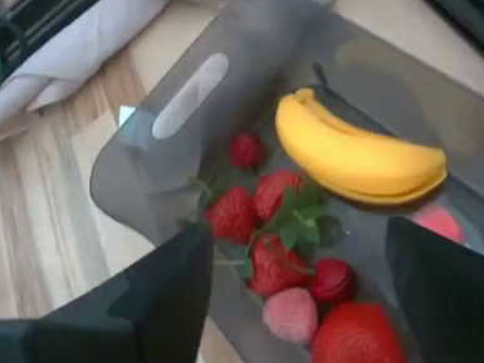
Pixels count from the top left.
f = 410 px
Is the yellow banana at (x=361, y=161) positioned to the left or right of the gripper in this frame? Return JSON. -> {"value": "right"}
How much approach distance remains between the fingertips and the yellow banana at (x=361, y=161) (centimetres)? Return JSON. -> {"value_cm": 9.3}
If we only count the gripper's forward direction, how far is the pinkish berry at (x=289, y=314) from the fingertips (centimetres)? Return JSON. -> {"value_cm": 6.3}
